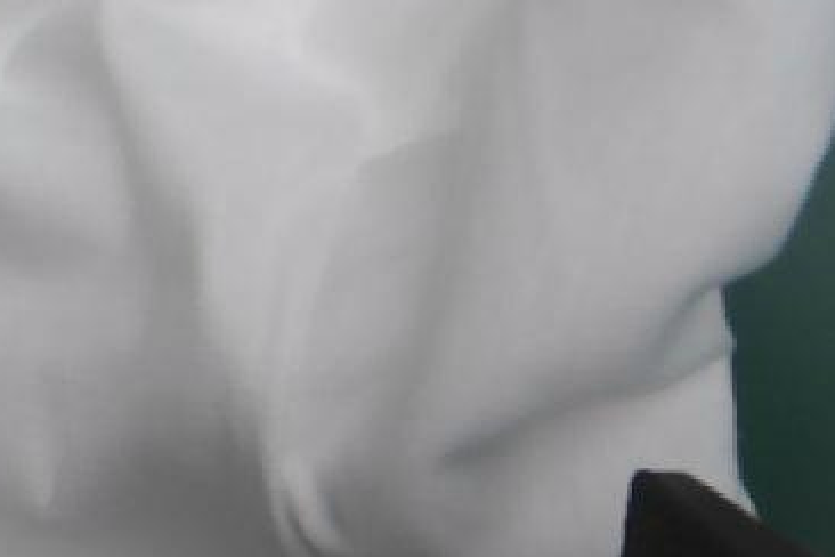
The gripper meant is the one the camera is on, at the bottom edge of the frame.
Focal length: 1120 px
Find: distance between gripper tips and the fabric at (245, 172).
(a) 3.7 in
(b) 5.6 in
(a) 3.7 in
